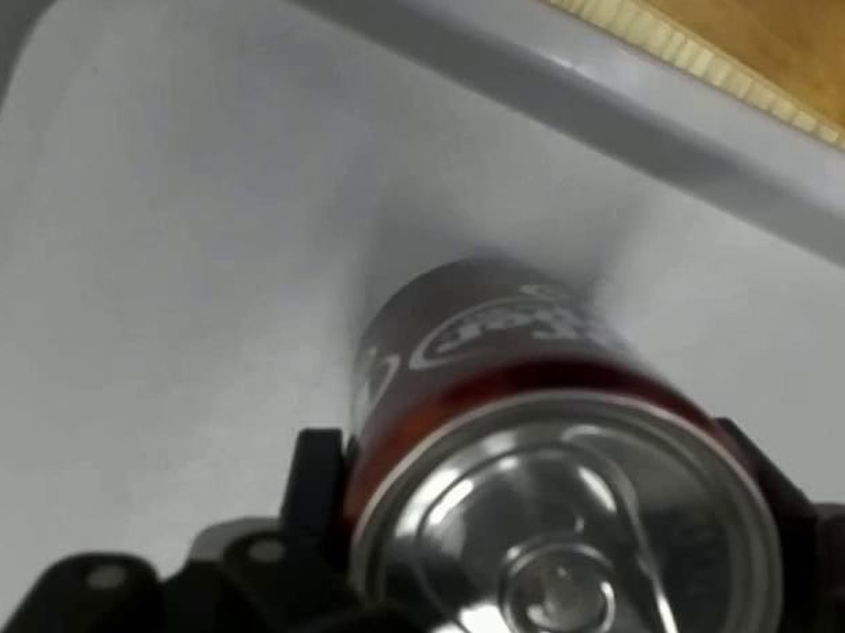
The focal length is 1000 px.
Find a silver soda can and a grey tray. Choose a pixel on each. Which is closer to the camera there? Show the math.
Silver soda can: pixel (561, 517), depth ~ 13.7 cm
Grey tray: pixel (227, 107), depth ~ 21.5 cm
Depths: 13.7 < 21.5
Closer to the camera: silver soda can
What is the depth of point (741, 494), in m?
0.133
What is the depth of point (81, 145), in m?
0.217
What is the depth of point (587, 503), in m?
0.136
